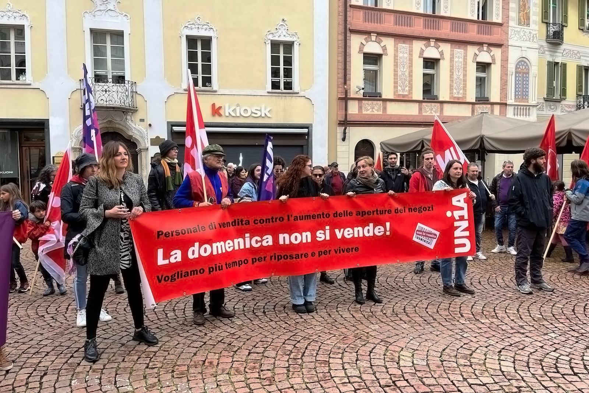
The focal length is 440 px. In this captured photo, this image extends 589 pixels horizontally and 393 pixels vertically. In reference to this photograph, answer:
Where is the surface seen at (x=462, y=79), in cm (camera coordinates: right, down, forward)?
(750, -524, 1980)

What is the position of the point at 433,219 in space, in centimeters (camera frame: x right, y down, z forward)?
(182, 30, 580)

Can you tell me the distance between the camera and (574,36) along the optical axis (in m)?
23.0

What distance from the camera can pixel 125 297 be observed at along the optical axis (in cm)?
593

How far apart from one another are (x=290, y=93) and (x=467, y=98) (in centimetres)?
827

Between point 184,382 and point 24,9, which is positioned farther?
point 24,9

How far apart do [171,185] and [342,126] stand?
12776mm

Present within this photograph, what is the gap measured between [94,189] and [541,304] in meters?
5.25

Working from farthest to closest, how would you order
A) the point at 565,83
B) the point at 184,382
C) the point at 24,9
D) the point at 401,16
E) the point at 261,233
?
the point at 565,83 > the point at 401,16 > the point at 24,9 > the point at 261,233 > the point at 184,382

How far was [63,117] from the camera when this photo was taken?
15.4 m

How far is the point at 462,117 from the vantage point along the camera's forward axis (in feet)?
65.1

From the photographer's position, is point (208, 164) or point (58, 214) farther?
point (58, 214)

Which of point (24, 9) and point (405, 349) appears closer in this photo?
point (405, 349)

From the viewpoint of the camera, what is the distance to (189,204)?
4.95 metres

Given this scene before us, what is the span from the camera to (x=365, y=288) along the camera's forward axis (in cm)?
629

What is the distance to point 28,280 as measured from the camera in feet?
22.9

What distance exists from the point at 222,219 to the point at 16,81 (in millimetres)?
14032

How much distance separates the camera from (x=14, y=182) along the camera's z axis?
1562 centimetres

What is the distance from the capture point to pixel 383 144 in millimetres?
14227

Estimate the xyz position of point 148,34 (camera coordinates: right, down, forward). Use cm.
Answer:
(-525, -584, 1597)

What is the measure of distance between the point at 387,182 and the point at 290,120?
9.74 meters

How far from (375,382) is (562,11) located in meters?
25.4

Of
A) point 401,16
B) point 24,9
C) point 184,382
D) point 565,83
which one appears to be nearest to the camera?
point 184,382
